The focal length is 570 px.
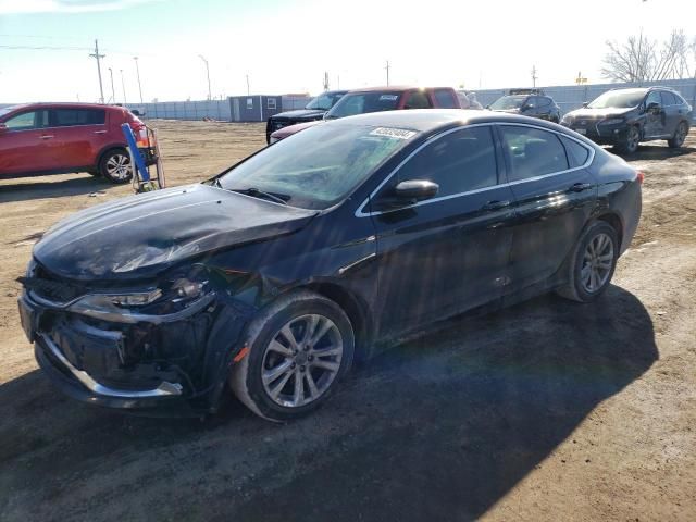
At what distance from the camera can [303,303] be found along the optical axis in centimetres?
311

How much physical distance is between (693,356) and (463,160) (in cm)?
216

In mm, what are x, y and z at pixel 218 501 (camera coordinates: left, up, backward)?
(603, -1117, -2648)

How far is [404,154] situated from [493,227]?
0.85 m

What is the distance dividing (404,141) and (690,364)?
8.25ft

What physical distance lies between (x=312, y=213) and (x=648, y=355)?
2.67m

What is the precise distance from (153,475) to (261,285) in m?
1.07

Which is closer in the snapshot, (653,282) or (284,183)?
(284,183)

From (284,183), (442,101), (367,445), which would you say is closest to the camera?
(367,445)

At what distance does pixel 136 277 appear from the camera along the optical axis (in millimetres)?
2812

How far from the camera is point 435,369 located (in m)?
3.89

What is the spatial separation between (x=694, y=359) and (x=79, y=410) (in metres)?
4.09

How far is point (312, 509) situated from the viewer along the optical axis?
2605 mm

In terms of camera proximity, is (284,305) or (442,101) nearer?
(284,305)

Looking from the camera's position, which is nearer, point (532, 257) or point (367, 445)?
point (367, 445)

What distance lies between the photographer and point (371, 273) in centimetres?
338

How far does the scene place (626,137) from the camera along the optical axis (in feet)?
49.1

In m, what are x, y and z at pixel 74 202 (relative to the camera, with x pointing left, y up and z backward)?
(4.83, 1.03, -10.09)

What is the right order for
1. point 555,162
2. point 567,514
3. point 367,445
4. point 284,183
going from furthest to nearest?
point 555,162 → point 284,183 → point 367,445 → point 567,514

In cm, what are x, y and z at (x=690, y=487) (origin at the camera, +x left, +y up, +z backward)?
(-166, -110, -278)

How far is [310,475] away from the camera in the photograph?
2832 millimetres

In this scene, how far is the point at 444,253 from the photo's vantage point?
3715 millimetres

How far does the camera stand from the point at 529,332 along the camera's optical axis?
4.48m
